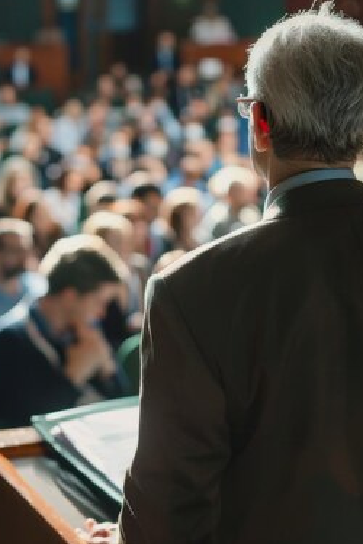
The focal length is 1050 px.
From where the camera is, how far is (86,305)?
3.22m

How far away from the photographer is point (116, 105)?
11881mm

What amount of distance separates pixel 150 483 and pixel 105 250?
2.22 metres

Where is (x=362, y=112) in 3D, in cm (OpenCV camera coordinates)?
(21, -19, 123)

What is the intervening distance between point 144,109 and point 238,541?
9585 millimetres

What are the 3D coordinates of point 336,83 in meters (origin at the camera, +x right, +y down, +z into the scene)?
(0.18, -0.22, 1.20)

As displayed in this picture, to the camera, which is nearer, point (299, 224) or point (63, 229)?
point (299, 224)

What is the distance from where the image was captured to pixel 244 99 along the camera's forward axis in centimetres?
126

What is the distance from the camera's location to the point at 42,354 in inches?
128

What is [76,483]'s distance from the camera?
5.03 ft

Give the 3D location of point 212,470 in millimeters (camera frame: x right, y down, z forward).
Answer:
(35, 225, 1179)

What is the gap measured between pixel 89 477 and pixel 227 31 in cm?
1276

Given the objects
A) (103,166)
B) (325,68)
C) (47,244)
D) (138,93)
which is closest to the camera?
(325,68)

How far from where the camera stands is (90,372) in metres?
3.25

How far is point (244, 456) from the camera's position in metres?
1.20

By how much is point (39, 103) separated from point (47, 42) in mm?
1520

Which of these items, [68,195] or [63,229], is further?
[68,195]

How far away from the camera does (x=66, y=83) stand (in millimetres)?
13728

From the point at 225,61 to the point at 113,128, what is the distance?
3037mm

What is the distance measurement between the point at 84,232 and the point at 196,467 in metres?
3.55

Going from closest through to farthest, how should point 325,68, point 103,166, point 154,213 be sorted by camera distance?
point 325,68
point 154,213
point 103,166

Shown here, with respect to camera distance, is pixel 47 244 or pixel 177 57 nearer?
pixel 47 244

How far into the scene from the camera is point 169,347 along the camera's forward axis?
1.17 metres
